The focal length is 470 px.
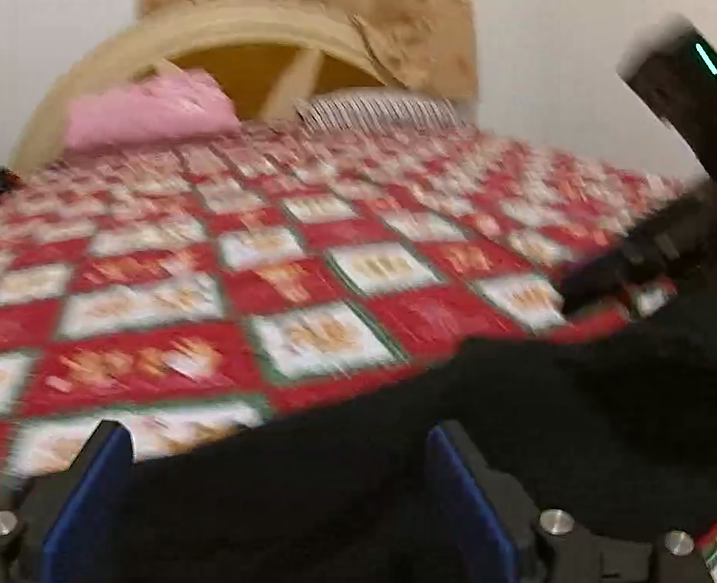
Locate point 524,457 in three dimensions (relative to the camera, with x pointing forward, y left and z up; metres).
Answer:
(0.189, -0.075, -0.071)

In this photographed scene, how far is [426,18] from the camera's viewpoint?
5.930 feet

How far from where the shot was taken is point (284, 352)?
300 mm

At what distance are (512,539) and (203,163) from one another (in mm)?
1055

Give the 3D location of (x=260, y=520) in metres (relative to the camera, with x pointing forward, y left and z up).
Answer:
(0.152, 0.033, -0.082)

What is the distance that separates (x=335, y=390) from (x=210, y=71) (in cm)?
169.3

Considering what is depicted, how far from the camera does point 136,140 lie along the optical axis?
48.95 inches

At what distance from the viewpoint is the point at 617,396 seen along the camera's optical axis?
0.22 meters

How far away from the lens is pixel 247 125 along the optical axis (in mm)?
1714

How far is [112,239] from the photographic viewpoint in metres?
0.51

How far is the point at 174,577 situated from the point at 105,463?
72 mm

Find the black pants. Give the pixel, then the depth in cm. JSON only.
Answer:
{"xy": [521, 424], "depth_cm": 20.5}

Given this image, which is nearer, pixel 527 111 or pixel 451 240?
pixel 451 240

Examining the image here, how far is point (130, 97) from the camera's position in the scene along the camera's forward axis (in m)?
1.27

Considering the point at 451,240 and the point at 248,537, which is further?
the point at 451,240

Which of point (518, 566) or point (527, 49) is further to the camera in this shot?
point (527, 49)

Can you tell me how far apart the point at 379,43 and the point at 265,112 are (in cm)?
57.6

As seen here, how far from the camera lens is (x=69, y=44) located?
1.37 metres
